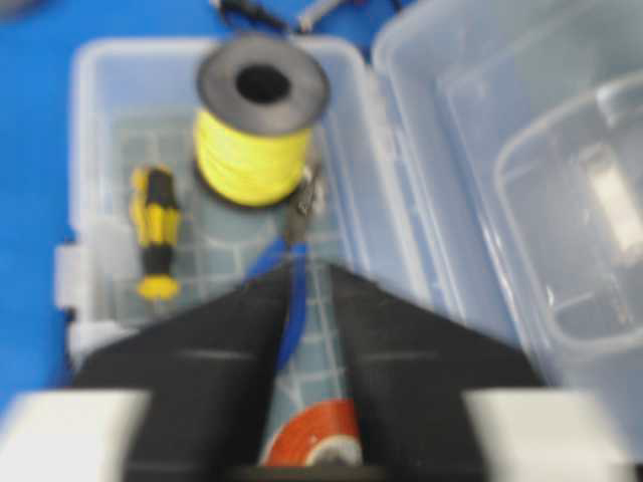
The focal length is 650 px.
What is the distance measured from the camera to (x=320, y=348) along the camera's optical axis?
404 millimetres

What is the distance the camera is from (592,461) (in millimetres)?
79

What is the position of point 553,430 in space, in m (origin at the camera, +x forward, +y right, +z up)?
(0.079, 0.029, -0.022)

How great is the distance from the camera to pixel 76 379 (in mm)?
81

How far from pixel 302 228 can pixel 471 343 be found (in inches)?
13.28

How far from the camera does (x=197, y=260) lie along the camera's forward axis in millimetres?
428

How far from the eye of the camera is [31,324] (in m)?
0.386

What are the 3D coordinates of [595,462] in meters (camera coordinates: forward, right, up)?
(0.079, 0.034, -0.026)

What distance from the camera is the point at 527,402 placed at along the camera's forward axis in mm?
86

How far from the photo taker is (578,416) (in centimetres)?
7.9

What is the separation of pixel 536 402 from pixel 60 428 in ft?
0.192

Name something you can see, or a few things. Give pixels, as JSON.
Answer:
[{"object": "nipper", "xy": [293, 302]}]

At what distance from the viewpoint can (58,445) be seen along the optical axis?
0.254 feet
